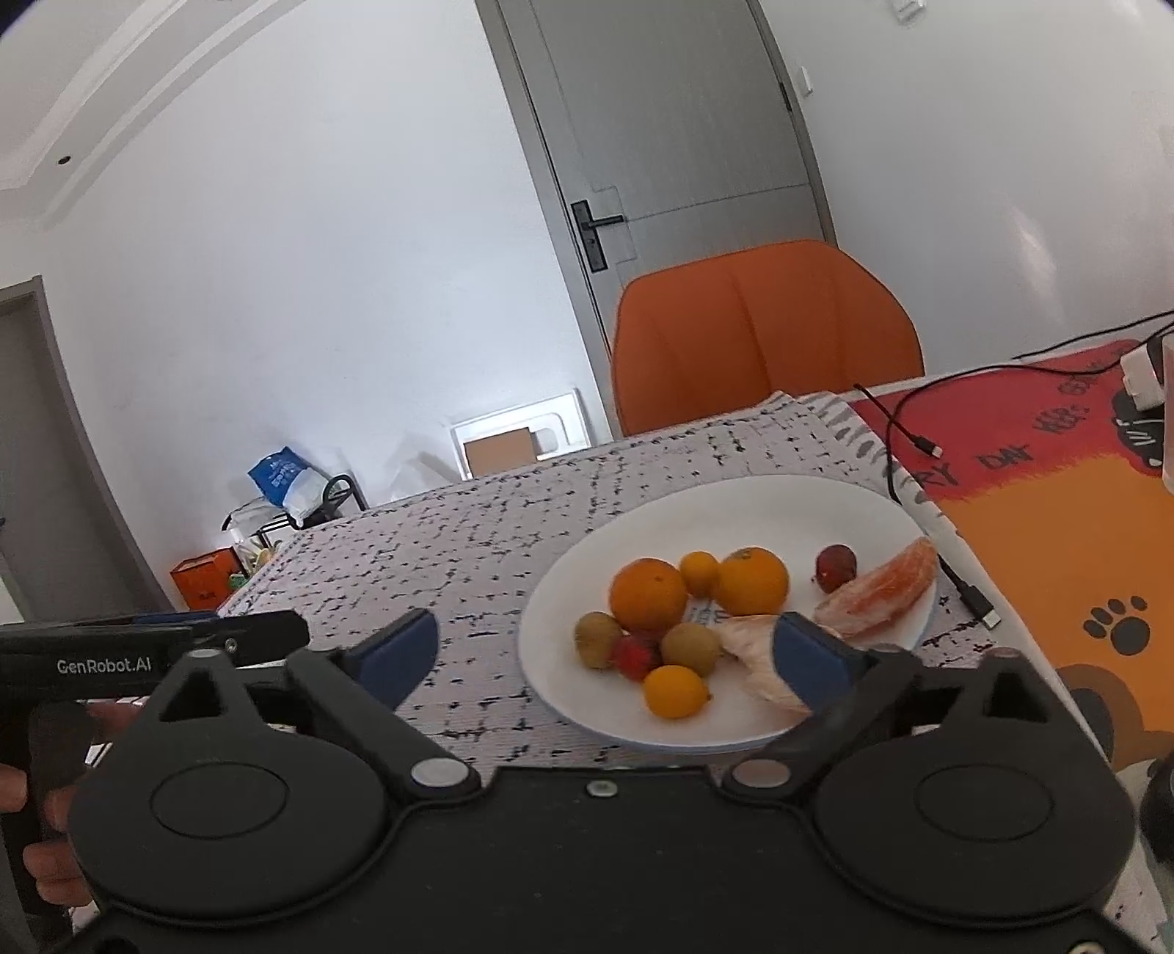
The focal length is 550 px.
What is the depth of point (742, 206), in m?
1.530
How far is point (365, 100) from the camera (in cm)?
140.8
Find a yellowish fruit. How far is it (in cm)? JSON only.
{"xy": [674, 690], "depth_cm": 21.8}
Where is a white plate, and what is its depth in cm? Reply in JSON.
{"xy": [792, 518], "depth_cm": 31.2}
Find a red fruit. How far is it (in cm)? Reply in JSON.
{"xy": [837, 561], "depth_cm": 25.5}
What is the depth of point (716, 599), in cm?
26.8
